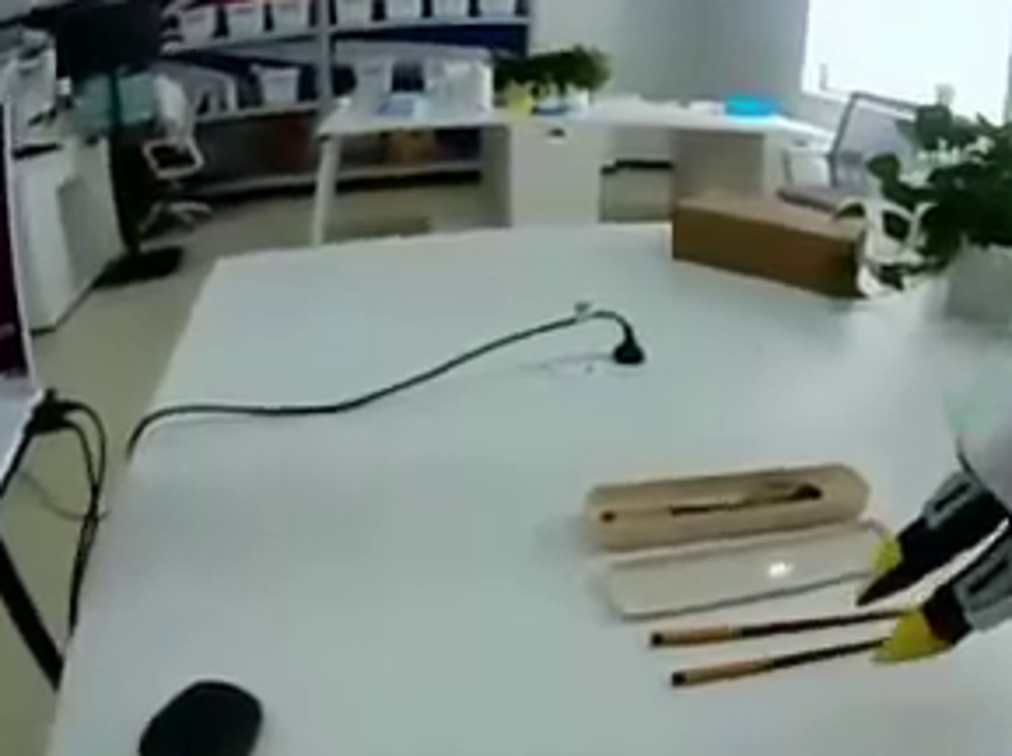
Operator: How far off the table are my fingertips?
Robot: roughly 24.6cm
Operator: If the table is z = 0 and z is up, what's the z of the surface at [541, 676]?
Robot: roughly 0.0cm
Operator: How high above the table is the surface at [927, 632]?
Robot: roughly 8.5cm
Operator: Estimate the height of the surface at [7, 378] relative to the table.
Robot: roughly 14.0cm
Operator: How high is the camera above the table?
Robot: roughly 35.5cm
